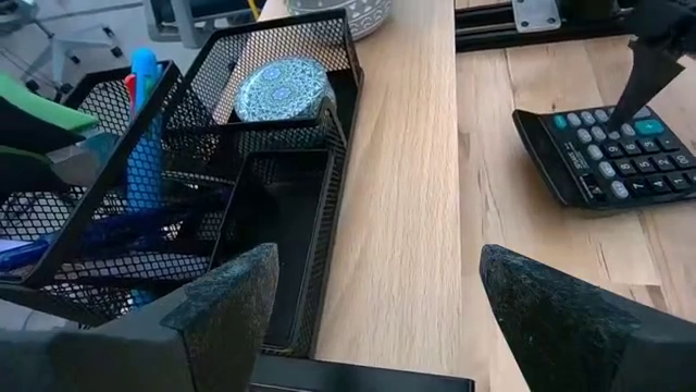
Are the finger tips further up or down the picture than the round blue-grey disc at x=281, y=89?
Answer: down
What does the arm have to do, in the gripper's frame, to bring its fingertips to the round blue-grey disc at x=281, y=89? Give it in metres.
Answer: left by 0.054, up by 0.045, forward by 0.131
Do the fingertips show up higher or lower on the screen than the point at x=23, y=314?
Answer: higher
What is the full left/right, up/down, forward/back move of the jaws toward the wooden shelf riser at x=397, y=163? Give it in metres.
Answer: right by 0.018, up by 0.001, forward by 0.117
